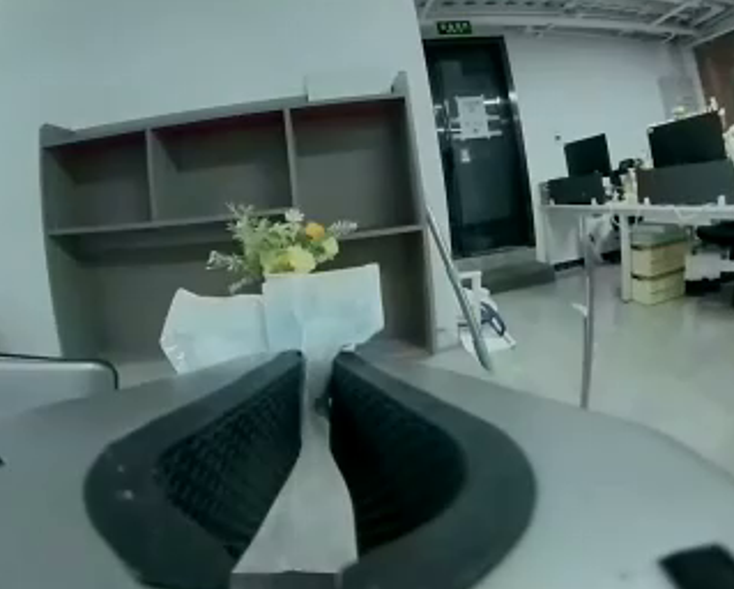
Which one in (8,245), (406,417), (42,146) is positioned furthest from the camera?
(8,245)

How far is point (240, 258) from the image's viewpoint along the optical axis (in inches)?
23.04

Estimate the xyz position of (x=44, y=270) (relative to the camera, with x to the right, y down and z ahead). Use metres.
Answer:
(-0.893, -0.004, 0.744)

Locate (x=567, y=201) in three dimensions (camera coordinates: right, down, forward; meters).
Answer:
(1.989, -0.803, 3.156)

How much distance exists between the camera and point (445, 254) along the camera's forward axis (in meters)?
0.796

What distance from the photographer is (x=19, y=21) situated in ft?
1.694

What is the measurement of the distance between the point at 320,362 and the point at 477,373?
0.610 meters

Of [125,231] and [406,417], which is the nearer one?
[406,417]

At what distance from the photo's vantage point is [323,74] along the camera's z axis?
2.314ft

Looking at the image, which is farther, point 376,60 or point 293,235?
point 376,60

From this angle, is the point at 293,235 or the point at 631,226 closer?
the point at 293,235

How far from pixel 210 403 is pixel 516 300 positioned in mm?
3439

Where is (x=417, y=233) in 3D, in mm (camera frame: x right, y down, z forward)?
(110, -126, 737)

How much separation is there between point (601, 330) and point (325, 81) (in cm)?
245.3

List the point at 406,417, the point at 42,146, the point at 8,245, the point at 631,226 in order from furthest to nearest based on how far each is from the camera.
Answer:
the point at 631,226
the point at 8,245
the point at 42,146
the point at 406,417

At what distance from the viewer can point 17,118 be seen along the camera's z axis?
2.010ft

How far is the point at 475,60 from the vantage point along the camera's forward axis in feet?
10.899

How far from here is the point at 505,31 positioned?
308.2 centimetres

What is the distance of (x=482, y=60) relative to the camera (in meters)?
3.325

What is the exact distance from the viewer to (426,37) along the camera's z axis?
9.854 ft

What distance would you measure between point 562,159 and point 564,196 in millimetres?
630

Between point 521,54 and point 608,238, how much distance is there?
92.03 inches

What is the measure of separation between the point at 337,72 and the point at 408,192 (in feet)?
1.124
